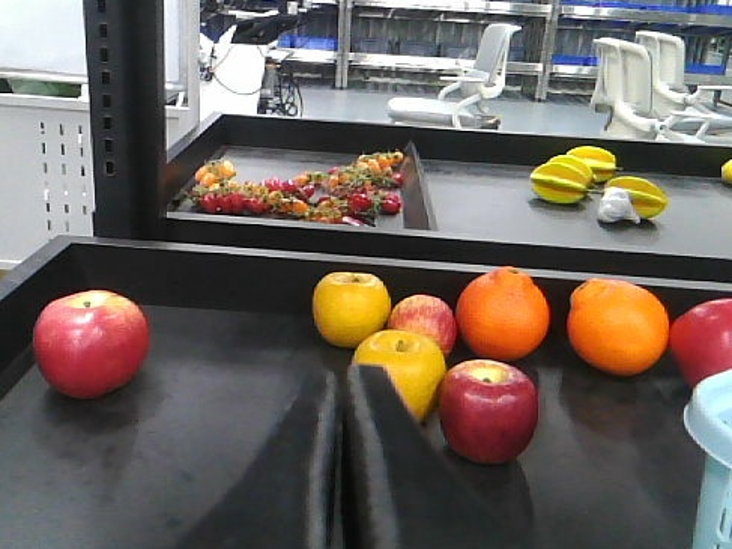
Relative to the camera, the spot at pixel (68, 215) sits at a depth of 1.55 m.
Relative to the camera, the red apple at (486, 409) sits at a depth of 0.58 m.
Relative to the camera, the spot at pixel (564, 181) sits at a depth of 1.31 m.
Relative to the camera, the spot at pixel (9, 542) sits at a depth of 0.48 m.
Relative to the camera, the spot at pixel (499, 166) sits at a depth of 1.59 m.
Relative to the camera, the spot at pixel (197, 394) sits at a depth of 0.67 m.
